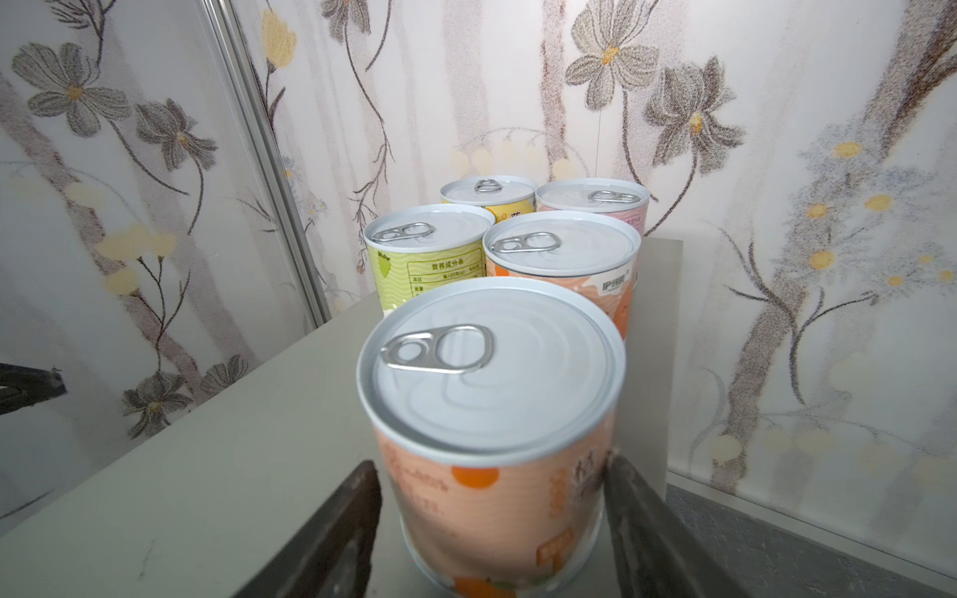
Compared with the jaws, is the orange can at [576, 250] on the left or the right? right
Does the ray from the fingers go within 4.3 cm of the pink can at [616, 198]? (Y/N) N.
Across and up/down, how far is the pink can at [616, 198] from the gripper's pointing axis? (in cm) 8.5 right, 3.6 up
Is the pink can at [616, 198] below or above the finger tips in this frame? Above.
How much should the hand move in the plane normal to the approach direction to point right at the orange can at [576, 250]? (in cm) 4.1 right, 3.2 up
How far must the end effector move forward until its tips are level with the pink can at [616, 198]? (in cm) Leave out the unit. 16.1
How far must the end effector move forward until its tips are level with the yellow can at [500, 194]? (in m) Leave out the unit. 0.194
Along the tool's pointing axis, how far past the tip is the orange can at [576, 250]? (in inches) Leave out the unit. 3.3
